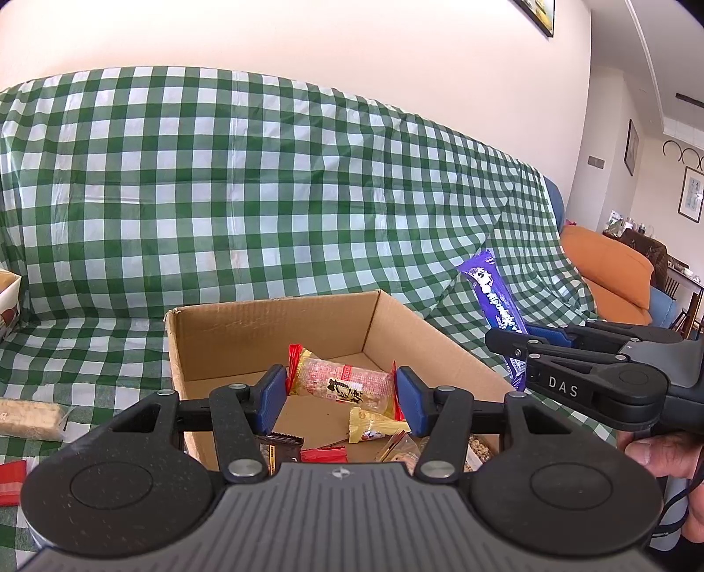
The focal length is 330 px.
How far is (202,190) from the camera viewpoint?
1.622 ft

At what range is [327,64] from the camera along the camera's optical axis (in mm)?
666

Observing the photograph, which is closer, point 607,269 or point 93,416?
point 93,416

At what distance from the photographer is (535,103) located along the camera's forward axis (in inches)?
44.06

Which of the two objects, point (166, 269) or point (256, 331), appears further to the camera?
point (166, 269)

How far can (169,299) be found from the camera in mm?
469

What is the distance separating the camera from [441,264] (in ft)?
2.39

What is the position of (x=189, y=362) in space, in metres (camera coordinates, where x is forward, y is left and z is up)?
(0.343, 0.176, -0.078)

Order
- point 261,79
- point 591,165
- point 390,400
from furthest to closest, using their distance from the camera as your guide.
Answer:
point 591,165
point 261,79
point 390,400

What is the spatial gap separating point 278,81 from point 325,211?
284 mm

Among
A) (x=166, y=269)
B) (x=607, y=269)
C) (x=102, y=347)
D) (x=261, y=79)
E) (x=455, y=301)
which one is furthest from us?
(x=607, y=269)

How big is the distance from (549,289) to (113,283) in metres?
1.16

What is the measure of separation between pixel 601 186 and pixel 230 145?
3153 millimetres

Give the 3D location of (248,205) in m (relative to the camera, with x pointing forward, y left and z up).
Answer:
(0.543, 0.165, 0.156)

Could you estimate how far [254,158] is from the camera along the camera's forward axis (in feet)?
1.72

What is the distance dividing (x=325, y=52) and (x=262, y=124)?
1.118 feet

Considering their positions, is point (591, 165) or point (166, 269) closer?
point (166, 269)

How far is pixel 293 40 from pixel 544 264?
1080 millimetres

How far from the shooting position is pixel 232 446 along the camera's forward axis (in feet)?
0.22

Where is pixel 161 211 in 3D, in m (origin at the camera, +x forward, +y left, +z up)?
(0.457, 0.291, 0.132)

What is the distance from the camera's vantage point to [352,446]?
0.33 m

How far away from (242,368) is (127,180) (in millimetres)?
351

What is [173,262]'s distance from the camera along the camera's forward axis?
464 mm
